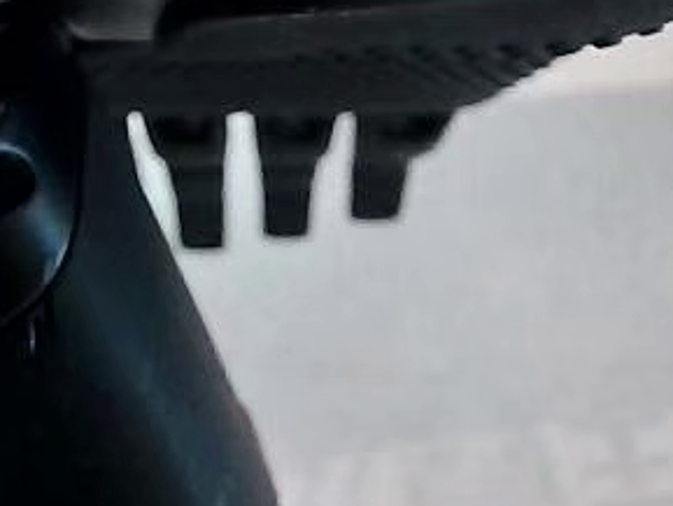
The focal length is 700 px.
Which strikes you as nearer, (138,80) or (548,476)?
(138,80)

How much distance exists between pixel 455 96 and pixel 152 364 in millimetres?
50

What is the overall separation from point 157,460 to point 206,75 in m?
0.056

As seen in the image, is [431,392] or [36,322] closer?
[36,322]

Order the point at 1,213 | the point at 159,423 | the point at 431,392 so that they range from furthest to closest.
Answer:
1. the point at 431,392
2. the point at 159,423
3. the point at 1,213

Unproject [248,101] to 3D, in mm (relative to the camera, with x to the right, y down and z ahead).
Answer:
(-10, -16, 77)

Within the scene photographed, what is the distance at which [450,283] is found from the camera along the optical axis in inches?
25.95

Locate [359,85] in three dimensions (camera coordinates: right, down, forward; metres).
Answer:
(0.002, -0.017, 0.076)

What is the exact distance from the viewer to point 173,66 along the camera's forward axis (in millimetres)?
68

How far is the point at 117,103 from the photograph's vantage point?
0.072 metres

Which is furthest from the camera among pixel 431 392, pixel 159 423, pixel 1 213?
pixel 431 392

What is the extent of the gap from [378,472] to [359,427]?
4.0 centimetres

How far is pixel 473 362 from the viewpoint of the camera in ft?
2.110

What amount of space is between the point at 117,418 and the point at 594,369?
64.5 centimetres

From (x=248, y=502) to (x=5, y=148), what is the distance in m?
0.077

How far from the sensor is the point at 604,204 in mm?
728

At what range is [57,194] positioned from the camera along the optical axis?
0.219ft

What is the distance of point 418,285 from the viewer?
64.9 centimetres

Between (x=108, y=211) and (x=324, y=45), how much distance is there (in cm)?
2.7

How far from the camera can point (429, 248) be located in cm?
66.3

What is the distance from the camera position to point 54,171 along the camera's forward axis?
0.066 meters

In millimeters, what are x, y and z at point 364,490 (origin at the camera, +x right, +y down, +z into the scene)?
(23, 199, 581)

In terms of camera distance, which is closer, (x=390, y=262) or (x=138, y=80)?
(x=138, y=80)
